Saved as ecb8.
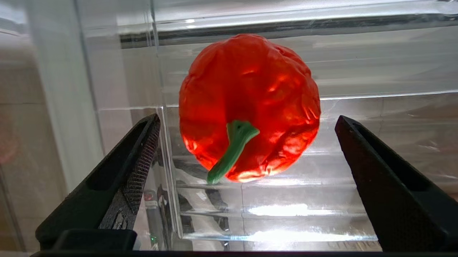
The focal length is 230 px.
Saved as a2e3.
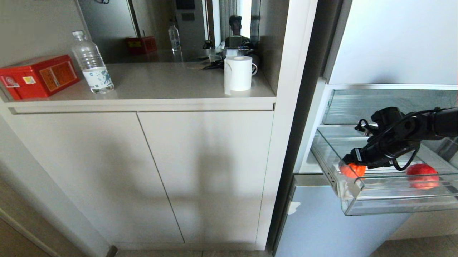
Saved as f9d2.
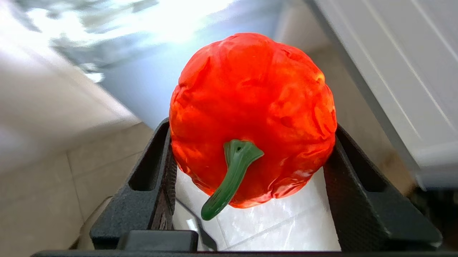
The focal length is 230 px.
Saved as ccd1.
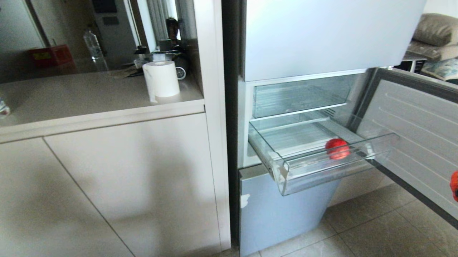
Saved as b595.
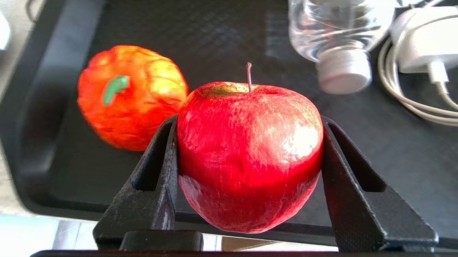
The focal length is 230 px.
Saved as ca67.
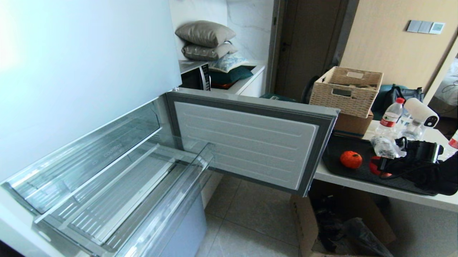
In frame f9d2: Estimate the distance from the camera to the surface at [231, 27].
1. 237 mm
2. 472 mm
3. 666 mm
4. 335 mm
3.
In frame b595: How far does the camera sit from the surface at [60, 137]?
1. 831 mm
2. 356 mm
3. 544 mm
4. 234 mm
4.
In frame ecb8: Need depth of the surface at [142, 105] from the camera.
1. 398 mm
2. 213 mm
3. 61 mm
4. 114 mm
2.
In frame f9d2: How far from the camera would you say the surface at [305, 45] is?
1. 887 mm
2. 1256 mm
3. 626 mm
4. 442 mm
2.
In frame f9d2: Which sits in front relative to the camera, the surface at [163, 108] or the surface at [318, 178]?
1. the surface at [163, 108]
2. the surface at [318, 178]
1.
